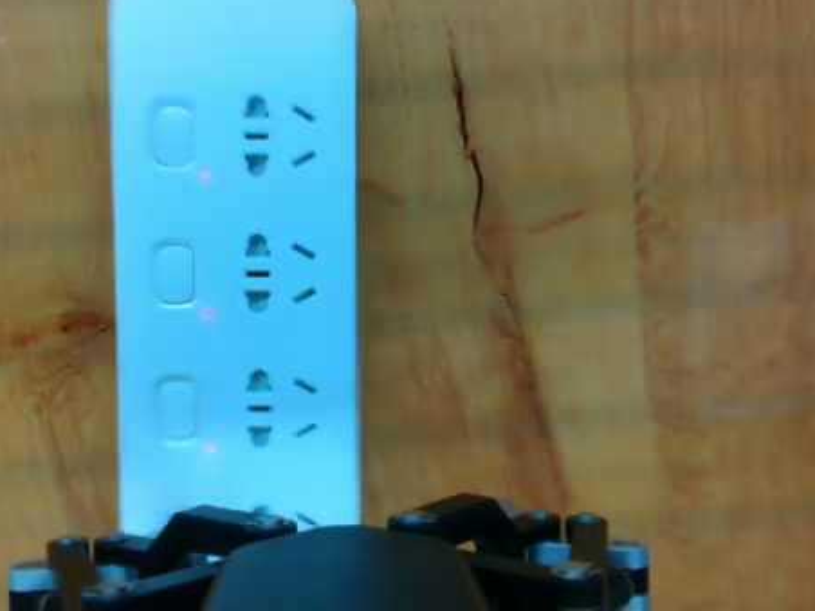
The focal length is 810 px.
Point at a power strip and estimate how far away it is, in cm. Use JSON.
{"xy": [229, 40], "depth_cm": 24.6}
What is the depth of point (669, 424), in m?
0.294
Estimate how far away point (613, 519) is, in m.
0.295
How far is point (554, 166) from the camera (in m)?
0.283
